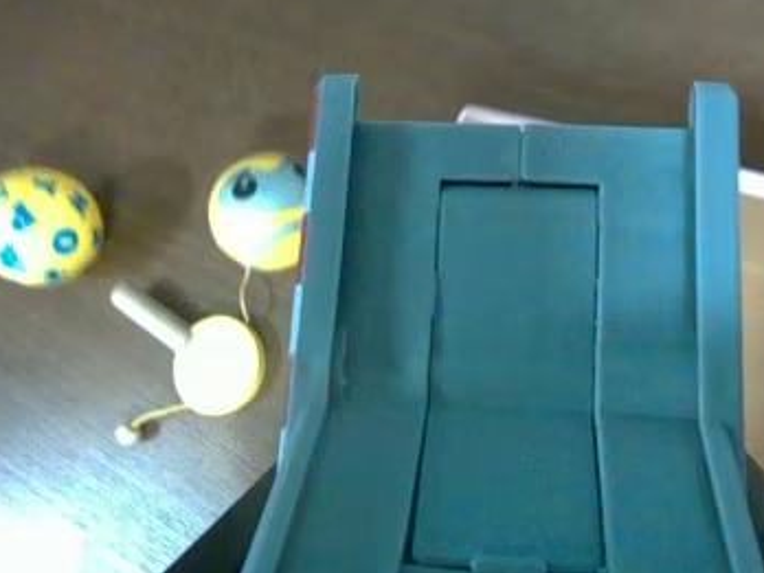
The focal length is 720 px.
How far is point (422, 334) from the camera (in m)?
0.080
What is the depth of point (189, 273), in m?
0.404
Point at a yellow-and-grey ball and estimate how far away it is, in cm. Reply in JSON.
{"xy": [36, 216], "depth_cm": 37.6}
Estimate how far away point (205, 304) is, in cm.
39.5
